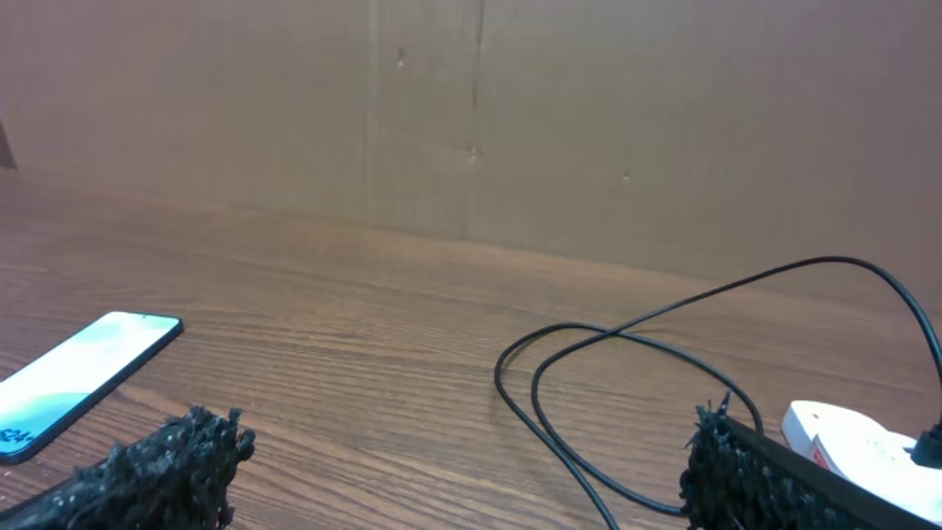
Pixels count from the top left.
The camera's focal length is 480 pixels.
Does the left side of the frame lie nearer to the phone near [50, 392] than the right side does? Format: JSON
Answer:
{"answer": "yes"}
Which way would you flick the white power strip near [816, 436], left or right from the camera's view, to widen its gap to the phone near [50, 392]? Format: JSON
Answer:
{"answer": "right"}
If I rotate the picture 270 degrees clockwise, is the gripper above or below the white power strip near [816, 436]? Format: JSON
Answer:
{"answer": "below"}
